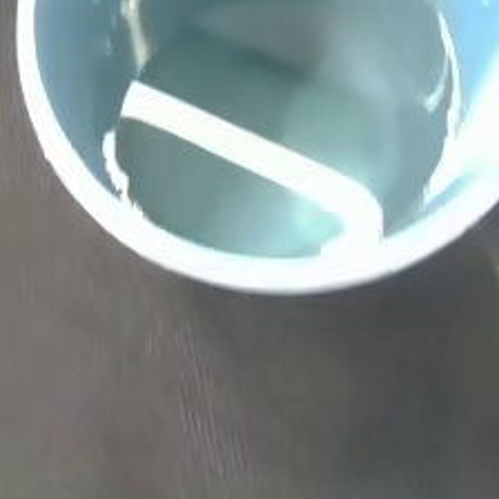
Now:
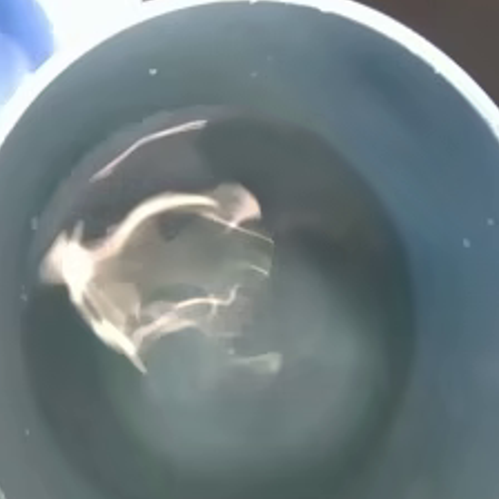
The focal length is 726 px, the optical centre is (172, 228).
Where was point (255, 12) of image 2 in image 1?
moved
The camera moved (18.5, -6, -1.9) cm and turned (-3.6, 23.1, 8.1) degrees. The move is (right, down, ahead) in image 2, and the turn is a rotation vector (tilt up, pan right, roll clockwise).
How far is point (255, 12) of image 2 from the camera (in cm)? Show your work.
In image 1: it moved, so can't triangulate
Depth by eye ≈ 9.0 cm
